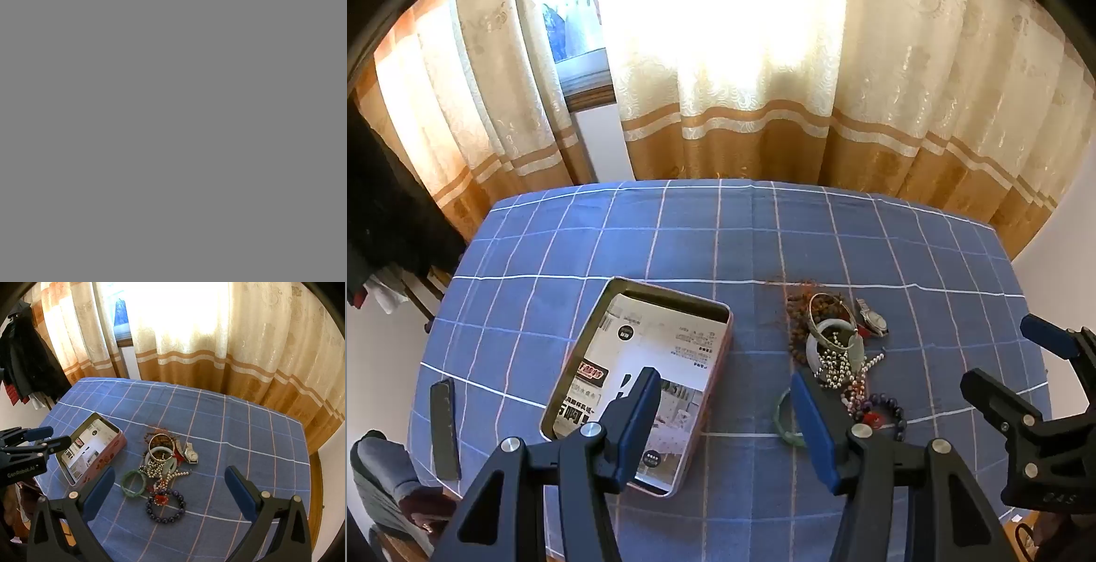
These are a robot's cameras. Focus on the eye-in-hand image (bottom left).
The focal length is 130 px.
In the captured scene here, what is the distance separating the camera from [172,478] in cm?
28.3

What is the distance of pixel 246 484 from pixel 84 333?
1.045 m

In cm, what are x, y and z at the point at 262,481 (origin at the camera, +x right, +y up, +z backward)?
(23.3, -13.1, -24.7)

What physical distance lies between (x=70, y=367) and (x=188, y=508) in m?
1.361

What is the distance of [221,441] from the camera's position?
1.069 feet

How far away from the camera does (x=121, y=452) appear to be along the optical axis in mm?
334

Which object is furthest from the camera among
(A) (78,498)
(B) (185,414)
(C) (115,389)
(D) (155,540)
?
(C) (115,389)

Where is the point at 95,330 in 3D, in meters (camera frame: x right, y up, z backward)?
(-0.463, 0.628, -0.561)

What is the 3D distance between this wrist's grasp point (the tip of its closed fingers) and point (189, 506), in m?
0.174

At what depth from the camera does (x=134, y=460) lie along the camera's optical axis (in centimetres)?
31.9

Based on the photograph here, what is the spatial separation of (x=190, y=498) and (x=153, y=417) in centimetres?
25.3

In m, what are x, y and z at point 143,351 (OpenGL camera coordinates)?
(-0.156, 0.479, -0.711)

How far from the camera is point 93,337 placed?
0.603 metres

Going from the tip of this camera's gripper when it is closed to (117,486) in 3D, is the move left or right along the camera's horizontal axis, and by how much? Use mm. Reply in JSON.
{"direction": "left", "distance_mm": 123}

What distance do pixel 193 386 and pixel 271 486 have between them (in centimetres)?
72.9

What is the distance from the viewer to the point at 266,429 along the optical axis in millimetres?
332

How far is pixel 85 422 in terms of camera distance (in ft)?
1.178

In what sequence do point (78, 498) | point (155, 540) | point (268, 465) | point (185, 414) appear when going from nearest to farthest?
1. point (78, 498)
2. point (155, 540)
3. point (268, 465)
4. point (185, 414)

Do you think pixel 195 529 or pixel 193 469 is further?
pixel 193 469

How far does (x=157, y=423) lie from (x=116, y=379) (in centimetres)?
34.6

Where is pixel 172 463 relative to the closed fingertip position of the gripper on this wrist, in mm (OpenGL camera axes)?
(9, -41, -158)

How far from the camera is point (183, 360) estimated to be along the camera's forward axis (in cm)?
67.1

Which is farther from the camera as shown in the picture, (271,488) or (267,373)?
(267,373)

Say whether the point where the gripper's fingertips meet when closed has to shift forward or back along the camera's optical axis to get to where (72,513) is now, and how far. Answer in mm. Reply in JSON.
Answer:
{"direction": "back", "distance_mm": 84}

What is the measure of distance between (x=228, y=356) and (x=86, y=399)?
29.89 inches

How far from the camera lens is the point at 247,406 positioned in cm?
39.0

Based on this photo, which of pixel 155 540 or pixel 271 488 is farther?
pixel 271 488
